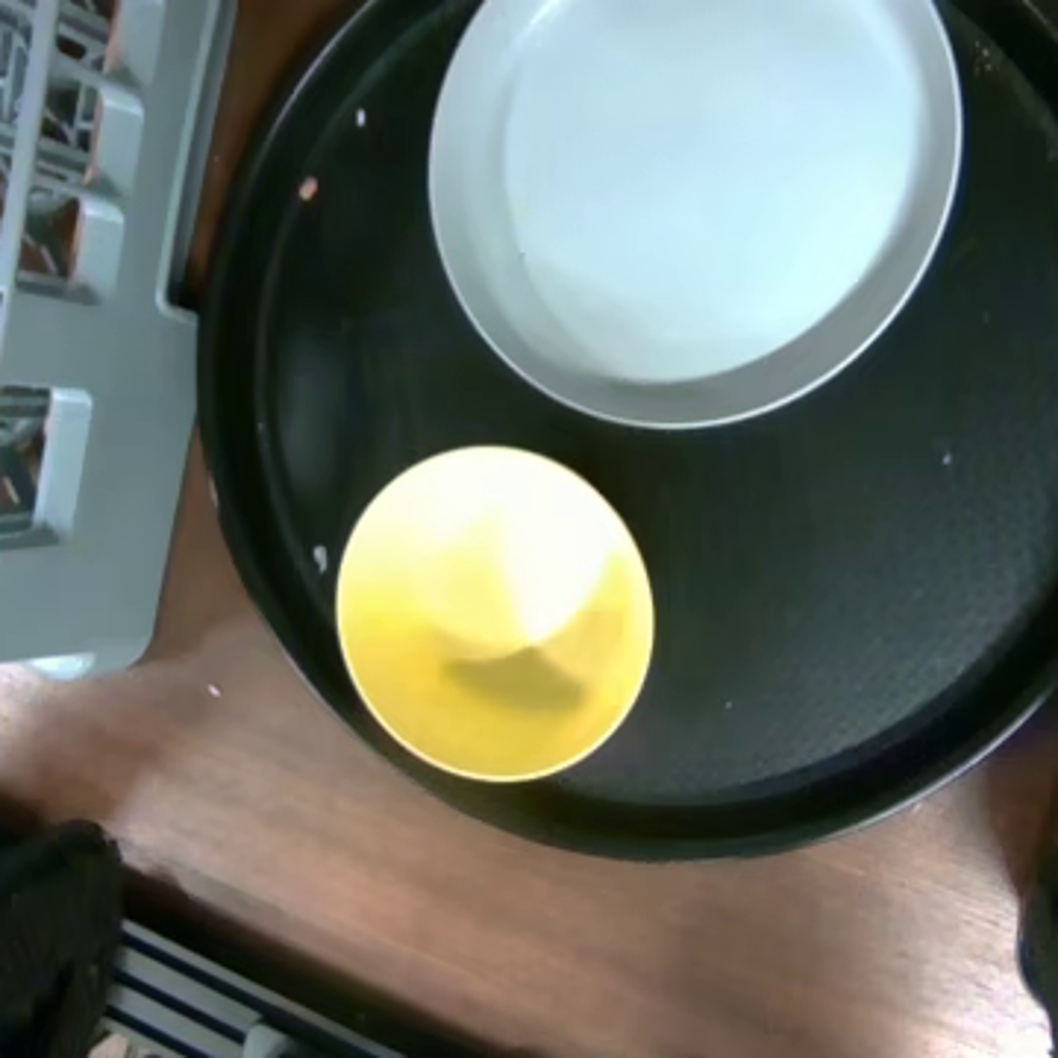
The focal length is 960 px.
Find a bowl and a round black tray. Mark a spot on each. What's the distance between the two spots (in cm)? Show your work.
Bowl: pixel (495, 601), depth ≈ 38.7 cm
Round black tray: pixel (891, 533), depth ≈ 34.7 cm
Offset across the image ≈ 15.0 cm
Depth offset = 38.7 − 34.7 = 4.0 cm
Straight-line distance = √(offset across the image² + depth offset²) = √(15.0² + 4.0²) = 15.5 cm
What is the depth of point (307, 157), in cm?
39.6
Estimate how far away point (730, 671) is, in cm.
36.9
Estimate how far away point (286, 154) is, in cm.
39.3
